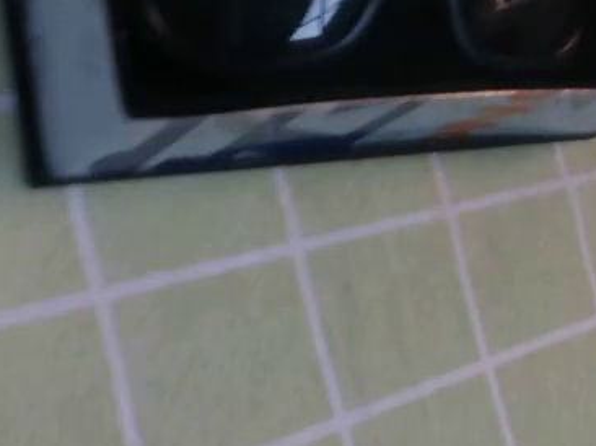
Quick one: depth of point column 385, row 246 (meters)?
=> 0.229
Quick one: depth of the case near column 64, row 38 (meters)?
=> 0.198
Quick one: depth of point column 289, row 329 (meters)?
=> 0.210
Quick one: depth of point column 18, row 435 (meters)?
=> 0.179
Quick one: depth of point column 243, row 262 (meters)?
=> 0.209
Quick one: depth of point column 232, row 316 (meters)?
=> 0.205
